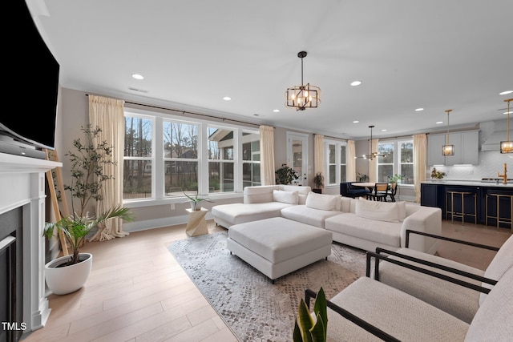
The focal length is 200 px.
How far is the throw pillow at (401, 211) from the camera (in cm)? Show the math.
Opposite edges: (398, 201), (402, 221)
Real size ≈ 29.5 cm
Size in pixels = √((402 − 398)² + (221 − 201)²) = 20 px
Depth = focal length × real size / size in pixels = 200 × 29.5 / 20 = 295.0 cm
